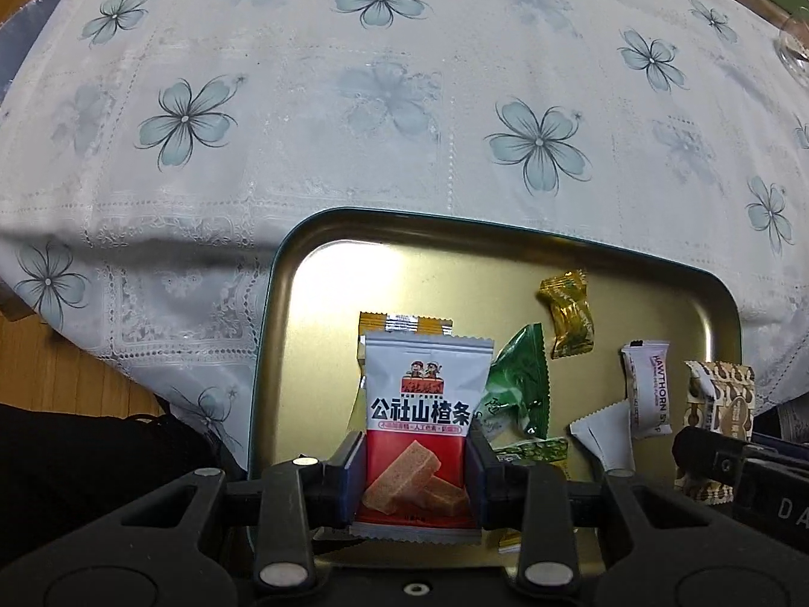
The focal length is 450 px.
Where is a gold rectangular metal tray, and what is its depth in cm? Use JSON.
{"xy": [345, 263], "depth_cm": 25.6}
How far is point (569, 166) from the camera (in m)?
0.29
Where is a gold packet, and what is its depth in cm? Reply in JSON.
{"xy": [566, 294], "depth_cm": 25.9}
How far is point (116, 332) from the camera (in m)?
0.29
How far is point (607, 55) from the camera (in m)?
0.31
